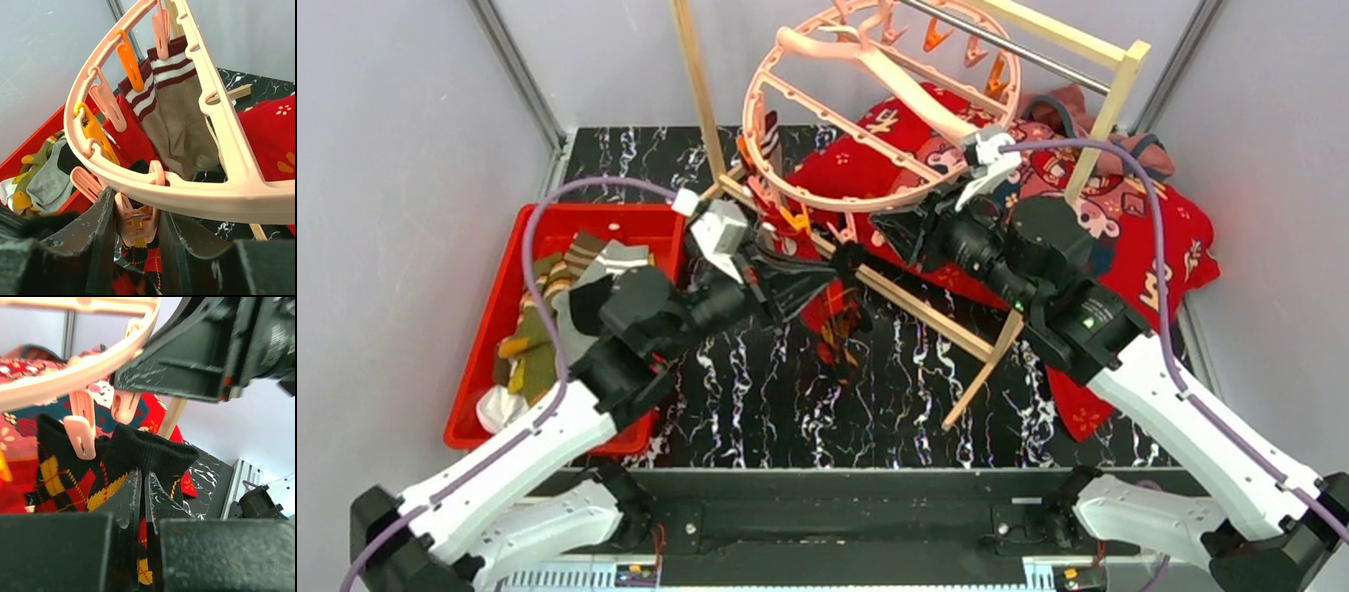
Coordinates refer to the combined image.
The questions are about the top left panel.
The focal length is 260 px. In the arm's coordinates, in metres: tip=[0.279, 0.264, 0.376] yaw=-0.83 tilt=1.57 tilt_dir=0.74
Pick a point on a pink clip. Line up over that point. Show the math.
Pink clip: at (139, 223)
Spot straight below the gripper: (138, 196)
Error right in the image ≈ 0.004 m
Error up in the image ≈ -0.021 m
Image right, in the arm's axes = (cos(yaw), sin(yaw)) = (cos(-0.83), sin(-0.83)) = (0.675, -0.738)
Image up, in the arm's axes = (-sin(yaw), cos(yaw)) = (0.738, 0.675)
Move = error right × image right + error up × image up = 0.004 × (0.675, -0.738) + (-0.021) × (0.738, 0.675) = (-0.013, -0.017) m
New position = tip + move = (0.279, 0.264) + (-0.013, -0.017) = (0.266, 0.247) m
Distance to move = √((-0.013)² + (-0.017)²) = 0.021 m
Lined up to begin with (within 0.02 m)? 0.021 ≥ 0.02, so no
